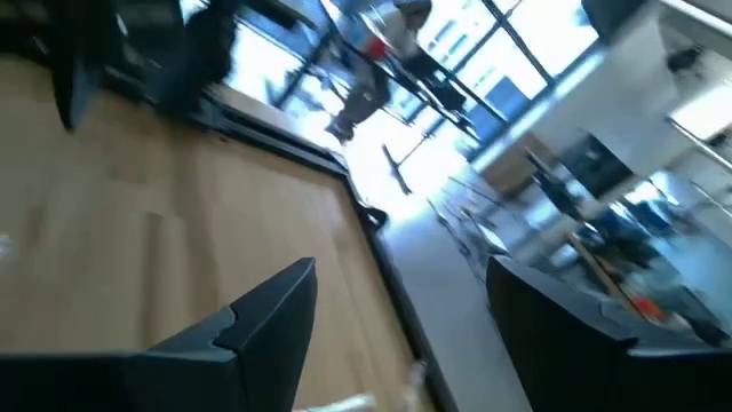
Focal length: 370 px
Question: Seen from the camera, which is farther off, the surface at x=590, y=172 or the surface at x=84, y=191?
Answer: surface at x=590, y=172

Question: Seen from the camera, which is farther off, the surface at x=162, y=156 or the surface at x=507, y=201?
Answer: surface at x=507, y=201

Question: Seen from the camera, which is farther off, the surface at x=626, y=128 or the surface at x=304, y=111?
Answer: surface at x=626, y=128

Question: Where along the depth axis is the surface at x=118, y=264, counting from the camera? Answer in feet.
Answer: 1.3

